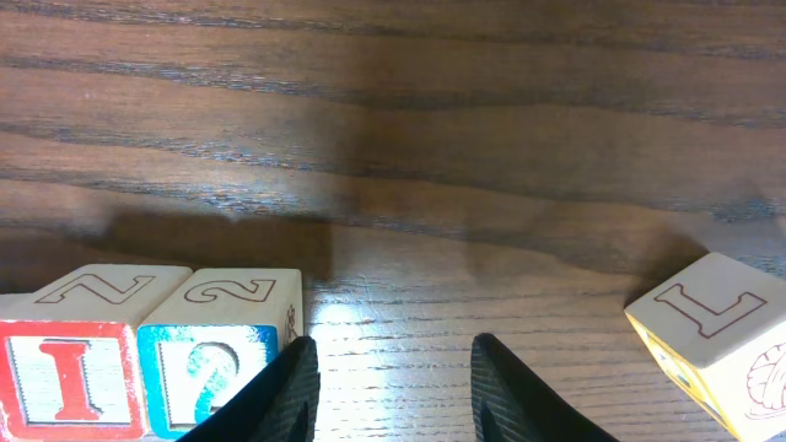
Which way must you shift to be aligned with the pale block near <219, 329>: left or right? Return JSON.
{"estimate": "left"}
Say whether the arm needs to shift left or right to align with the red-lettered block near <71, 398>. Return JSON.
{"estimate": "left"}
